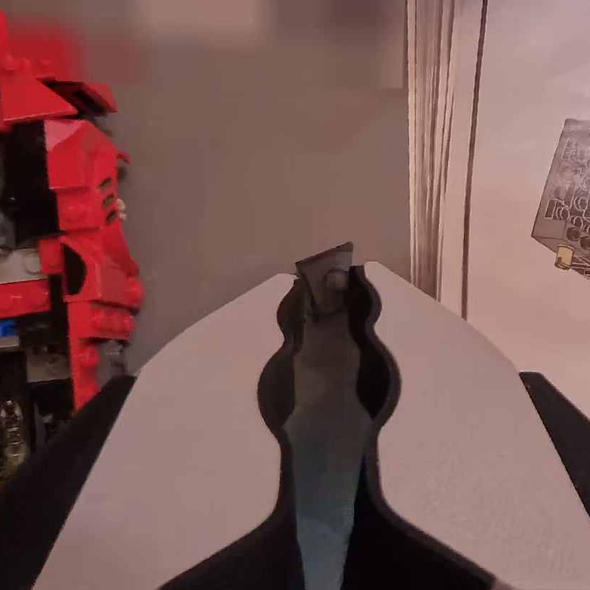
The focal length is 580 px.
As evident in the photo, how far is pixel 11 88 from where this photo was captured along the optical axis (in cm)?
13.0

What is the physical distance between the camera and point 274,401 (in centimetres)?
9.8

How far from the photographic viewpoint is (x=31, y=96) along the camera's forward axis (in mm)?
129

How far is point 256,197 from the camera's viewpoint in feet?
0.512

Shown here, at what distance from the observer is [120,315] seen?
14.1 cm

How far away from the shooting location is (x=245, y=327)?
0.351 feet

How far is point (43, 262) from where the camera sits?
13.9 centimetres

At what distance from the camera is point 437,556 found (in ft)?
0.211
